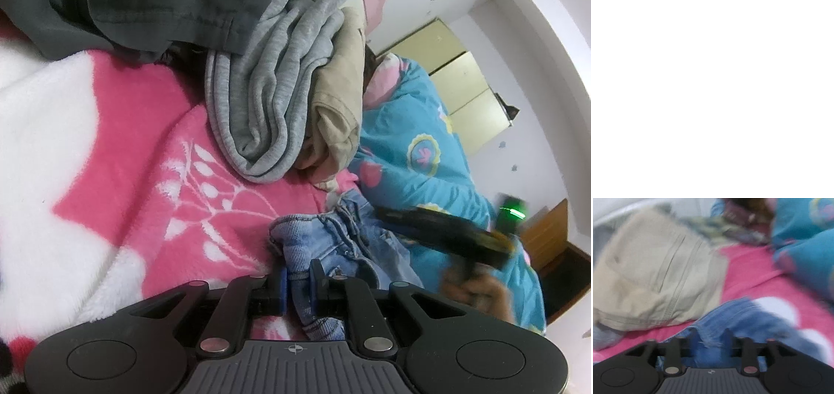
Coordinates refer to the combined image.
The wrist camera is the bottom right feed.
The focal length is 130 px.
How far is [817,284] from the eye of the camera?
19.0cm

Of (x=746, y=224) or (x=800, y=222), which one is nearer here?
(x=800, y=222)

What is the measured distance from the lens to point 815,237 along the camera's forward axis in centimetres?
17.3

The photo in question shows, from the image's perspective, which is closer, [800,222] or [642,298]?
[642,298]

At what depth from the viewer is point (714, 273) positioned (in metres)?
0.256

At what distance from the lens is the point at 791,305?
0.693ft

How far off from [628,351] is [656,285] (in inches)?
5.61

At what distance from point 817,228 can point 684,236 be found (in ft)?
1.020

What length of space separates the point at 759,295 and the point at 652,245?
21.6 cm

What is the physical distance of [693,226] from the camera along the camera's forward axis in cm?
47.0

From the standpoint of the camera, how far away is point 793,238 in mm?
285

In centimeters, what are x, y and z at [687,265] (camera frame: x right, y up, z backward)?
(-4.7, 5.5, -23.3)

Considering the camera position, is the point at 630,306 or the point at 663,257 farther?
the point at 663,257

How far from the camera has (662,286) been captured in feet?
0.657

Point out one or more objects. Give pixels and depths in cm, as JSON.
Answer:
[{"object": "jeans", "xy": [749, 316], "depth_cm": 14.6}, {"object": "white headboard", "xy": [641, 199], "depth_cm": 41.4}, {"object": "blue patterned quilt", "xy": [821, 248], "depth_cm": 16.1}]

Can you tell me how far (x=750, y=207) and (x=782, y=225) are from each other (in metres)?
0.271

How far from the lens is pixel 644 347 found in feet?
0.249

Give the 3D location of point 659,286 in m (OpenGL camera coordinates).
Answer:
(-0.084, 0.015, -0.197)
